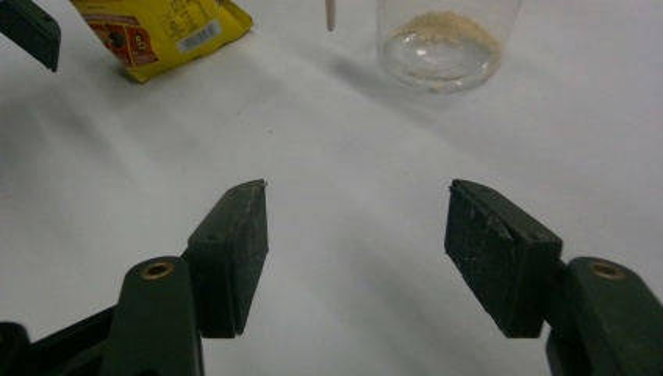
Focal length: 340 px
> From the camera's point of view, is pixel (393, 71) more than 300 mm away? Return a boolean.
False
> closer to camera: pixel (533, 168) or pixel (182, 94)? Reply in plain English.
Measured from the camera, the closer of pixel (533, 168) and pixel (182, 94) is pixel (533, 168).
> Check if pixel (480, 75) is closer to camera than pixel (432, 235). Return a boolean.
False
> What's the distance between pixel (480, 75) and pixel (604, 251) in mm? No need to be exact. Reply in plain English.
The estimated distance from pixel (604, 251) to pixel (480, 75) is 118 mm.
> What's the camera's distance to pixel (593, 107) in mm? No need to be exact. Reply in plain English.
Seen from the camera, pixel (593, 107) lies at a depth of 183 mm.
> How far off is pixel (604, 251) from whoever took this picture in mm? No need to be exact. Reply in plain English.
The camera is separated from pixel (604, 251) by 140 mm.
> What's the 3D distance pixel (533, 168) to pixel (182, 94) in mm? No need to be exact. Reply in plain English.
distance from pixel (533, 168) to pixel (182, 94) is roughly 224 mm
